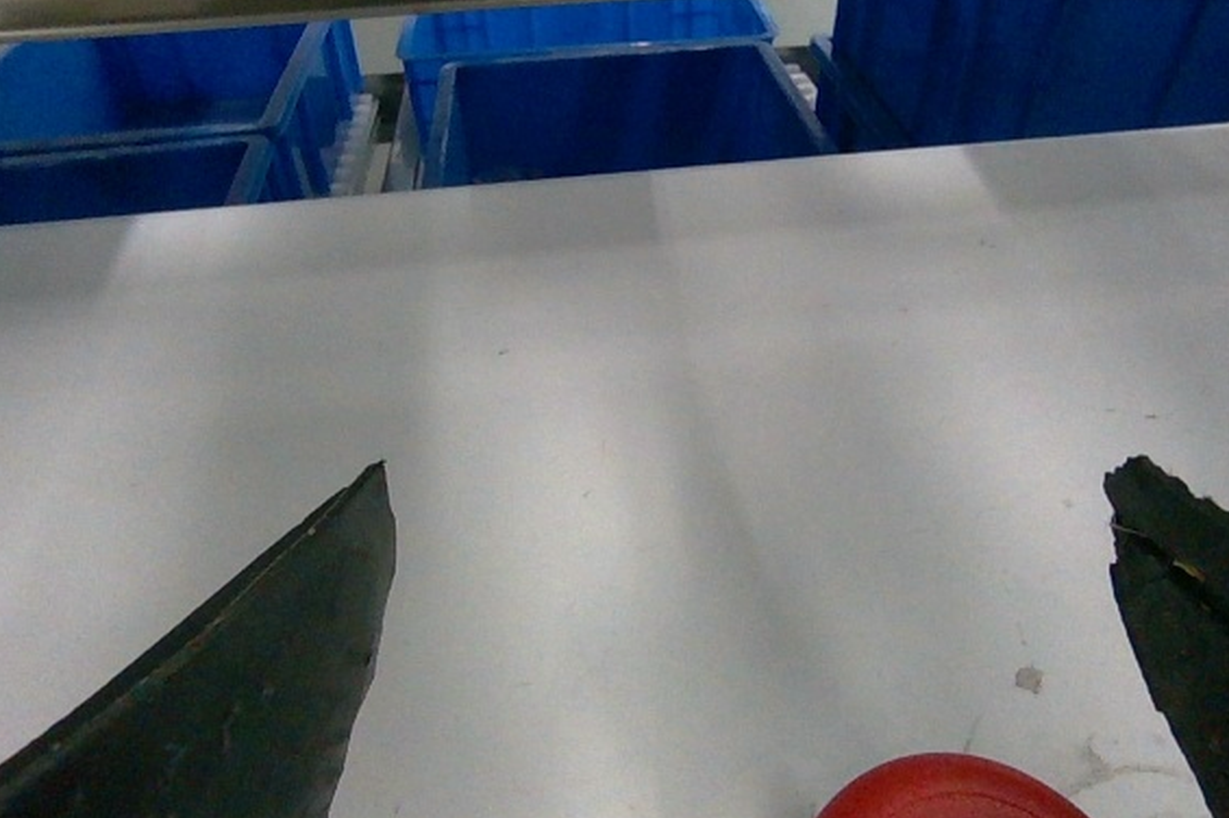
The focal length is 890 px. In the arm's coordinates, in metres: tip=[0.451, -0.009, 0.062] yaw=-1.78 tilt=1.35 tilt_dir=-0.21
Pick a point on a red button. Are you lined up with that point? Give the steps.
Red button: at (940, 786)
Where the gripper would land if it went straight down: (713, 811)
Gap right in the picture ≈ 0.040 m
Gap up in the picture ≈ 0.000 m
Picture right, in the arm's axes = (cos(yaw), sin(yaw)) = (cos(-1.78), sin(-1.78)) = (-0.208, -0.978)
Picture up, in the arm's axes = (-sin(yaw), cos(yaw)) = (0.978, -0.208)
Move = gap right × picture right + gap up × picture up = 0.040 × (-0.208, -0.978) + 0.000 × (0.978, -0.208) = (-0.008, -0.039) m
Goal = tip + move = (0.451, -0.009) + (-0.008, -0.039) = (0.443, -0.048) m
Distance to move = √((-0.008)² + (-0.039)²) = 0.040 m
Lined up (within 0.02 m)? 0.040 ≥ 0.02, so no
